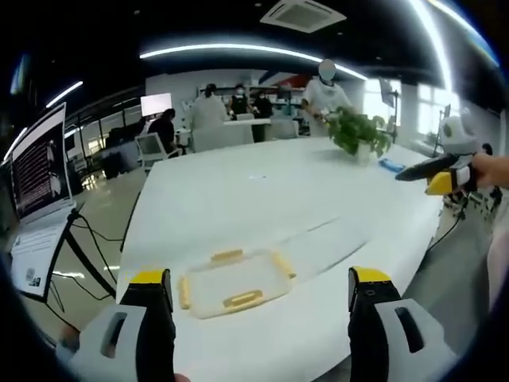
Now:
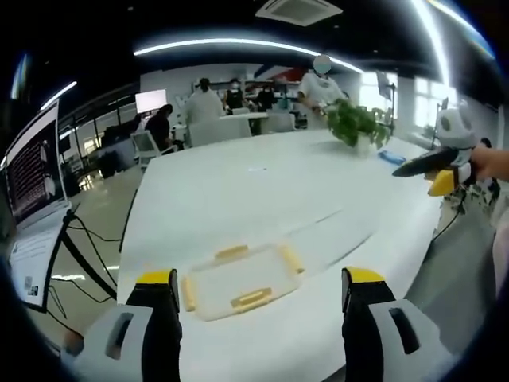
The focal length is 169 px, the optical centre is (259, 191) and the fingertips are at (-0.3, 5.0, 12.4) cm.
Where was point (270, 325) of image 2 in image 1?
[260, 325]
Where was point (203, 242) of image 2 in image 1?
[202, 245]
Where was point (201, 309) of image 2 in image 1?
[195, 307]
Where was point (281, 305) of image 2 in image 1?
[272, 308]
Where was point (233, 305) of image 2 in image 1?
[225, 306]
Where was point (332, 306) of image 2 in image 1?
[328, 311]
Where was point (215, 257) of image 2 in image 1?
[211, 259]
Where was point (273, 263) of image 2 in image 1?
[265, 268]
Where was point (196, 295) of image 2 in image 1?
[190, 294]
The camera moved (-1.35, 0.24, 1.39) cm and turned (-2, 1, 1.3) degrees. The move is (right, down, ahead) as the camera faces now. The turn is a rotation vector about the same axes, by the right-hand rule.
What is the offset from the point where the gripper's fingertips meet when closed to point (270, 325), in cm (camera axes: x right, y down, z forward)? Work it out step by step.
In image 1: (260, 325)
Lens distortion: too large to triangulate
Estimated depth: about 18.5 cm
Right of the camera: about 1.6 cm
Down from the camera: about 19.0 cm
Offset = (right, down, depth) - fingertips = (1.6, 19.0, 18.5) - (-0.3, 5.0, 12.4) = (1.9, 14.0, 6.1) cm
Between the fingers? no
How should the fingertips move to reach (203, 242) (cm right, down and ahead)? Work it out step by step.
In image 1: (202, 245)
Lens distortion: small
Corrected for the turn = (202, 245) rotated by (2, -1, -1.3) degrees = (200, 240)
Parallax in x = 200 - 203 = -3 px, too small to triangulate
Estimated depth: about 33.6 cm
Right of the camera: about -11.9 cm
Down from the camera: about 10.8 cm
Offset = (right, down, depth) - fingertips = (-11.9, 10.8, 33.6) - (-0.3, 5.0, 12.4) = (-11.6, 5.8, 21.2) cm
Between the fingers? no
